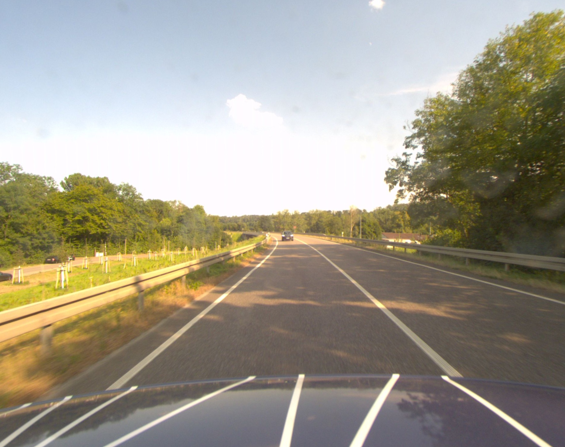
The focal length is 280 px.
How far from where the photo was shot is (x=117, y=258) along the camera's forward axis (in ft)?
217

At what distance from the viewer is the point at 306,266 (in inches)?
504

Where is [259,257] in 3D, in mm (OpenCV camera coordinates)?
(-1592, 2265, 18412)

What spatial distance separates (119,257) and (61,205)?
1778 centimetres

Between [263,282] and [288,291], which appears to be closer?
[288,291]

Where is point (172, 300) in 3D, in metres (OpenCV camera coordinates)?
(-2.74, 1.93, 7.02)

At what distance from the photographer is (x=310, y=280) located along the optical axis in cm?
930

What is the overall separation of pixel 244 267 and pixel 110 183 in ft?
267

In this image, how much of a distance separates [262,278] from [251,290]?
188cm

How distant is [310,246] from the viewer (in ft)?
92.0

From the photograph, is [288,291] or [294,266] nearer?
[288,291]

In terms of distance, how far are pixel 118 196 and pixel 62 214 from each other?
47.8 ft

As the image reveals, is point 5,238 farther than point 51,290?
Yes

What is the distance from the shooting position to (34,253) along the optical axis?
53.0 metres

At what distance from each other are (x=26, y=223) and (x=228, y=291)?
67.0 metres

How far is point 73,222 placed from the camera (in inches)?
2572

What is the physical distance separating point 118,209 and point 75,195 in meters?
11.3

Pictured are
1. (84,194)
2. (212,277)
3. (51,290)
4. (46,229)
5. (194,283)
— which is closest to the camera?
(194,283)

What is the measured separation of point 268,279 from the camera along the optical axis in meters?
9.85

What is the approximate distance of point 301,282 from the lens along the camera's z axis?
887cm

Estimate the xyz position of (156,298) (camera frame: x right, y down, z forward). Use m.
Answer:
(-3.10, 1.85, 6.98)

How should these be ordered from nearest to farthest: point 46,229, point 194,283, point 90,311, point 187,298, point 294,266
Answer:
point 90,311, point 187,298, point 194,283, point 294,266, point 46,229

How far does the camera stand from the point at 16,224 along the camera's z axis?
49675 millimetres
